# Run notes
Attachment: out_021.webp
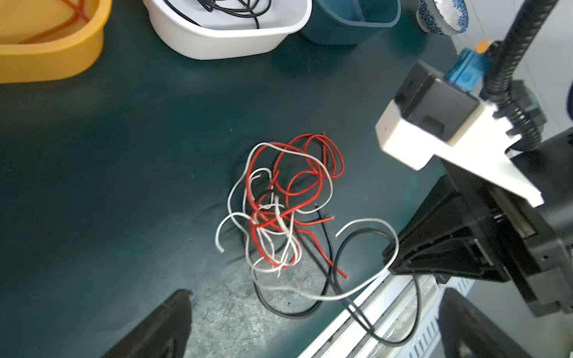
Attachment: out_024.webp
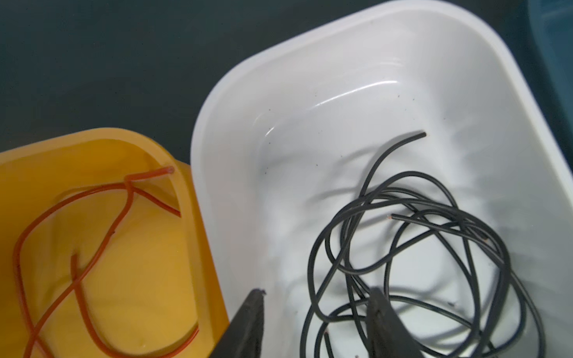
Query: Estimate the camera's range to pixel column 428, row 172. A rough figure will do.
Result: 7 in.
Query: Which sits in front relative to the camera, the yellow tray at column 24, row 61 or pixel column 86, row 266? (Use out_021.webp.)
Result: The yellow tray at column 24, row 61.
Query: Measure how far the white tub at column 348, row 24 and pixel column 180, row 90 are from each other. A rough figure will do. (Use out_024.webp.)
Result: 6 in.
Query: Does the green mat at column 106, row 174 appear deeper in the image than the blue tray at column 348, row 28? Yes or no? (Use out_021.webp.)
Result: No.
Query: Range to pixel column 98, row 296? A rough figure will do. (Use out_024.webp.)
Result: 8 in.
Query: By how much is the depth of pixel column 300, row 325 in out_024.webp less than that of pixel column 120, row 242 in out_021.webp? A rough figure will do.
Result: 2 in.
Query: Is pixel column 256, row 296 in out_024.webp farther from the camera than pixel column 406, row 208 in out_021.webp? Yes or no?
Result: No.
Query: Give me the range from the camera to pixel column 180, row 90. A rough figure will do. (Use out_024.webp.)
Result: 8 in.
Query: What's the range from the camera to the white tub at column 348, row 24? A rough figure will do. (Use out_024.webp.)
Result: 5 in.
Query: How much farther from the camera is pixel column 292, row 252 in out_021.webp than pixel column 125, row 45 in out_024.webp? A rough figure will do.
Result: 3 in.
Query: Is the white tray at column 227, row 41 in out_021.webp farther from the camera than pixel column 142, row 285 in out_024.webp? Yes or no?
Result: Yes.
